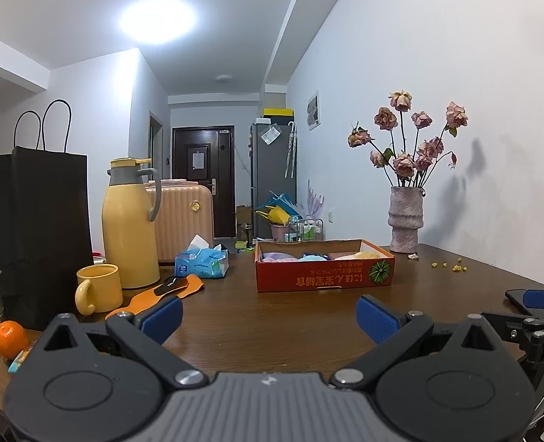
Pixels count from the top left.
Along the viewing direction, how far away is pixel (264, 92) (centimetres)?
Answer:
About 388.3 cm
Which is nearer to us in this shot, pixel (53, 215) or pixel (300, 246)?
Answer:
Pixel (53, 215)
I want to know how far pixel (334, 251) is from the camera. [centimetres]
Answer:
About 80.7 cm
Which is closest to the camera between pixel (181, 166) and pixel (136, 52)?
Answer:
Pixel (136, 52)
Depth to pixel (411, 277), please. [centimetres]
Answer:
About 64.7 cm
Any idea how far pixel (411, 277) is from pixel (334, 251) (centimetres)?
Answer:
About 24.9 cm
